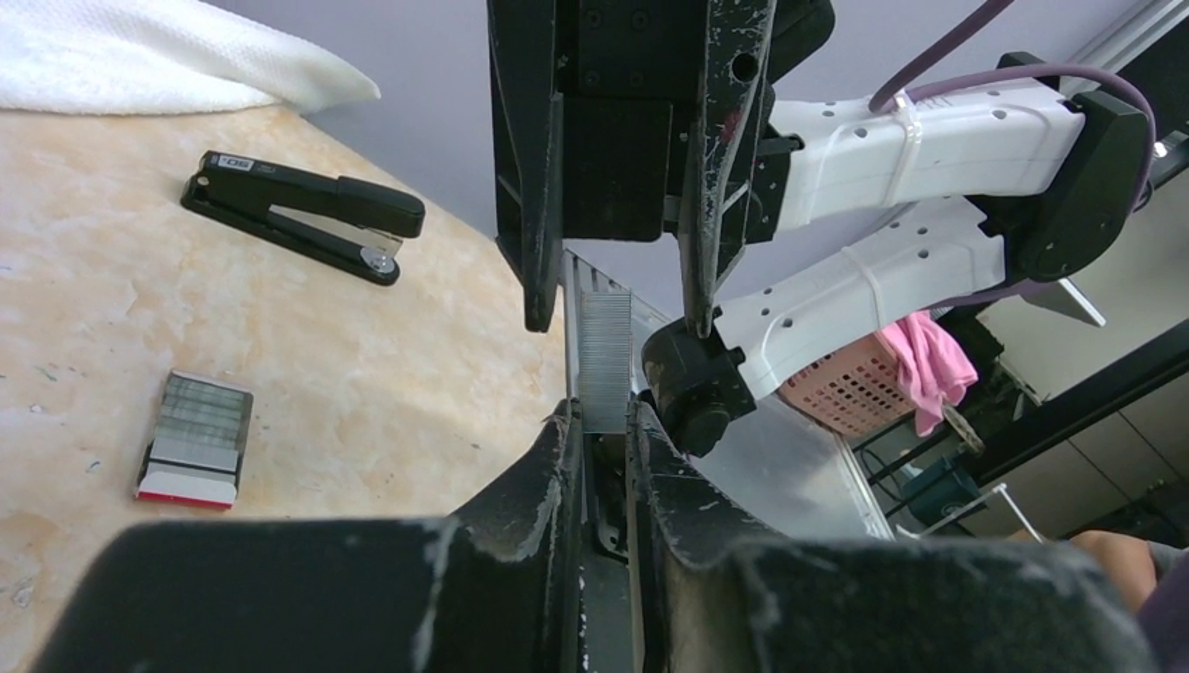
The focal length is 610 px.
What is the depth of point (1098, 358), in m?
3.442
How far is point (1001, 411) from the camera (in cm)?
408.4
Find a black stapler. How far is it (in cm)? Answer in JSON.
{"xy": [241, 188], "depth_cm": 40.3}
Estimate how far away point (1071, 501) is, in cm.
328.7
